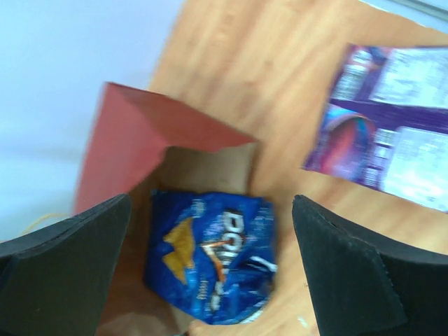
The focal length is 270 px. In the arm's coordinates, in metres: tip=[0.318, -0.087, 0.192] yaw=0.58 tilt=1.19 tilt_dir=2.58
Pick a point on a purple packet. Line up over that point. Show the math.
Purple packet: at (392, 119)
Where the gripper would land: (346, 203)
Offset right in the image ≈ 0.055 m
Offset up in the image ≈ 0.068 m
Image right, in the arm's axes = (cos(yaw), sin(yaw)) = (cos(0.58), sin(0.58)) = (0.836, 0.548)
Image up, in the arm's axes = (-sin(yaw), cos(yaw)) = (-0.548, 0.836)
Move = offset right × image right + offset up × image up = 0.055 × (0.836, 0.548) + 0.068 × (-0.548, 0.836) = (0.009, 0.087) m
New position = tip + move = (0.318, -0.087) + (0.009, 0.087) = (0.327, 0.000) m
Distance to move = √(0.009² + 0.087²) = 0.087 m
Lined up already (within 0.02 m)? 0.087 ≥ 0.02, so no
